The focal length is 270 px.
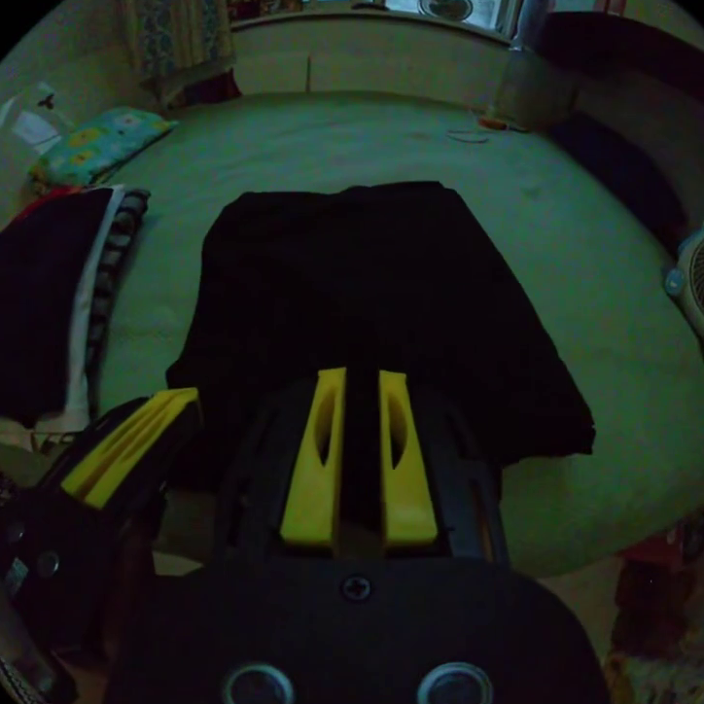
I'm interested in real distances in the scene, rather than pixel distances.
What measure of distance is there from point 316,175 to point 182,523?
2.137 ft

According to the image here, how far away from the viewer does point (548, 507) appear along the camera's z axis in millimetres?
222

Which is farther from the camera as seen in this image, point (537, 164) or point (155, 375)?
point (537, 164)

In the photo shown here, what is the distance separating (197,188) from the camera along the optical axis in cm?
53.6

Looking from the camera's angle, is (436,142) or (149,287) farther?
(436,142)

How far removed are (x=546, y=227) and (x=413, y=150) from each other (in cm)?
41.5

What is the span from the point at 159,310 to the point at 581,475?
624 mm

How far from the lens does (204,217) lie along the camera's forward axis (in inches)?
18.33

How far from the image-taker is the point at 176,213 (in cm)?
48.5

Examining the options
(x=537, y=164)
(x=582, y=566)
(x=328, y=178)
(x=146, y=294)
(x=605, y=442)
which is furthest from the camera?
(x=537, y=164)

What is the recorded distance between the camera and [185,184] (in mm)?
557

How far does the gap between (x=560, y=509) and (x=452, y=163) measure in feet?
2.58

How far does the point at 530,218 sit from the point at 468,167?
9.45 inches

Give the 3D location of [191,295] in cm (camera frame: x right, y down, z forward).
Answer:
(-24.1, -9.0, 37.0)

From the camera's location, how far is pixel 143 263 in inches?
16.29

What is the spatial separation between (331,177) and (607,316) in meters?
0.61

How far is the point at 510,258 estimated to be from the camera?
0.41m

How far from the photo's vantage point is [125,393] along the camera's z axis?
0.30 m

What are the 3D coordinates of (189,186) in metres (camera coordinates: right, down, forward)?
(-0.403, -0.418, 0.547)

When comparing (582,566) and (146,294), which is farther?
(146,294)

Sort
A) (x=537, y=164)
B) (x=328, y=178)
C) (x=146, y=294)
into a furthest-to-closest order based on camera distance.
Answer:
1. (x=537, y=164)
2. (x=328, y=178)
3. (x=146, y=294)

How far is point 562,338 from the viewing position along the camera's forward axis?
13.06 inches

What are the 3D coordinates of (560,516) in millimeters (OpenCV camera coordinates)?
(237, 180, 214)
